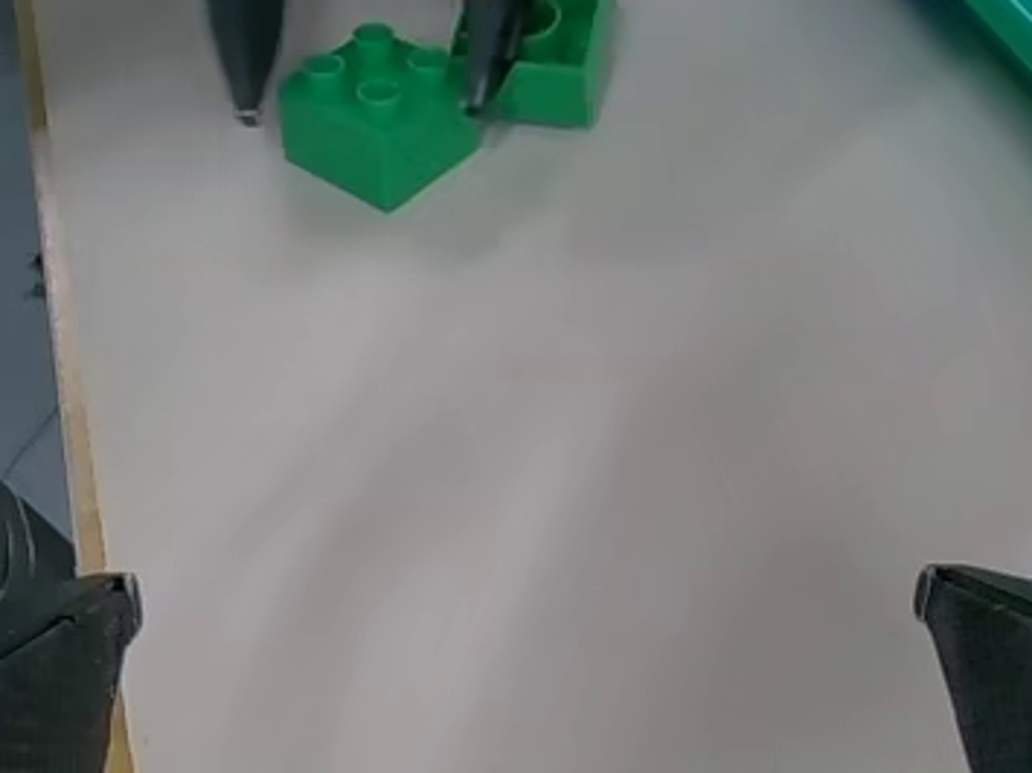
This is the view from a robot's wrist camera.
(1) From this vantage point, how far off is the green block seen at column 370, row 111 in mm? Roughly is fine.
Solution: 236
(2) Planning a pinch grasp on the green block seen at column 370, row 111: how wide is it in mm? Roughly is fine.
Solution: 38
